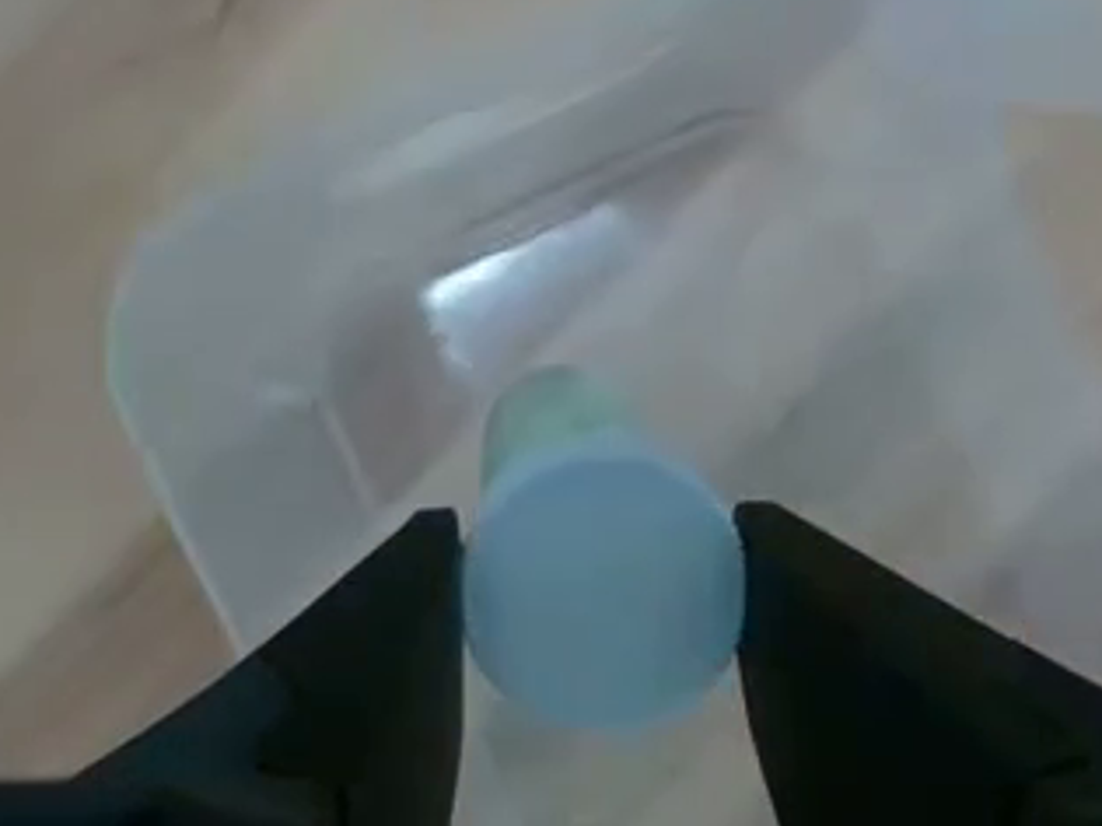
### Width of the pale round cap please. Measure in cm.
approximately 2.3cm

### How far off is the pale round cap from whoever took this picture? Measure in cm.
approximately 9.1cm

